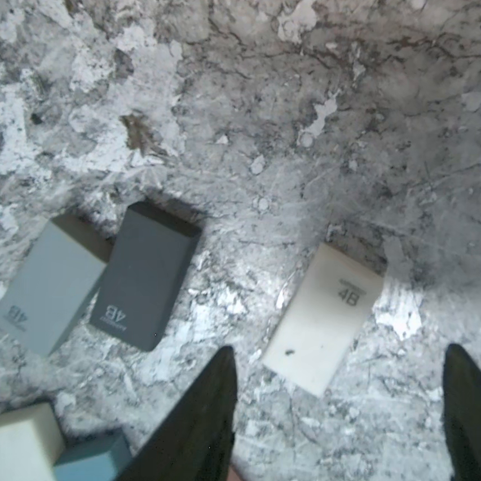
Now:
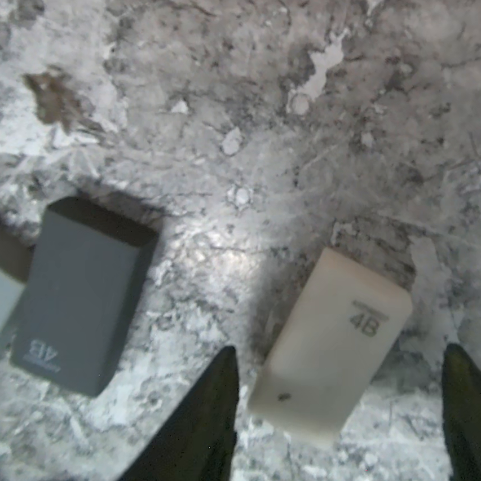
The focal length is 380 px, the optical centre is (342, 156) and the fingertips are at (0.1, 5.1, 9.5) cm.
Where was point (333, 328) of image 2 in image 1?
[326, 302]
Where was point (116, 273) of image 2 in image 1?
[172, 258]
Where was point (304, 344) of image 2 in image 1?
[305, 314]
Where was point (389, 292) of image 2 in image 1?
[368, 277]
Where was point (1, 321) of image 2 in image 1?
[87, 291]
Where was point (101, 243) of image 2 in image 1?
[165, 234]
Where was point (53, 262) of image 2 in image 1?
[127, 248]
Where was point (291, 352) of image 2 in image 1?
[295, 320]
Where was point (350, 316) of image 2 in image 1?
[338, 291]
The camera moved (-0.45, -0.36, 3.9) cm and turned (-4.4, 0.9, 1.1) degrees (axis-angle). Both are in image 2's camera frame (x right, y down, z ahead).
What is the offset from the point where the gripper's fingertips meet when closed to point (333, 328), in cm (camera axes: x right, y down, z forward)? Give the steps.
Match in image 1: (326, 302)
Lens distortion: small
With the camera's turn undone = (326, 302) rotated by (4.4, -0.9, -1.1) degrees = (323, 270)
Shift in y = 270 - 328 = -58 px
Pixels from centre = 270 - 156 = 114 px
Depth = (focal length * move down - pixels from centre * move ahead) / shift = (380 * (-0.36) - 114 * 3.9) / (-58) = (-136.8 - 444.6) / (-58) = -581.4 / (-58) = 10.0 cm
Right of the camera: about -0.2 cm
Down from the camera: about 4.2 cm
From the fingertips = (right, down, depth) - fingertips = (-0.2, 4.2, 10.0) - (0.1, 5.1, 9.5) = (-0.3, -0.9, 0.5) cm
Is that point where the fingertips would close? maybe
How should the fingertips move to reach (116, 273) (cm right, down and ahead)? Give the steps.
Match in image 1: (172, 258)
Lens distortion: small
With the camera's turn undone = (172, 258) rotated by (4.4, -0.9, -1.1) degrees = (170, 231)
Shift in x = 170 - 116 = 54 px
Pixels from centre = 170 - 342 = -172 px
Depth = (focal length * move right - pixels from centre * move ahead) / shift = (380 * (-0.45) - (-172) * 3.9) / 54 = (-171 - (-670.8)) / 54 = 499.8 / 54 = 9.3 cm
Right of the camera: about -5.5 cm
Down from the camera: about 2.7 cm
From the fingertips = (right, down, depth) - fingertips = (-5.5, 2.7, 9.3) - (0.1, 5.1, 9.5) = (-5.6, -2.4, -0.2) cm
Is that point where the fingertips would close? no
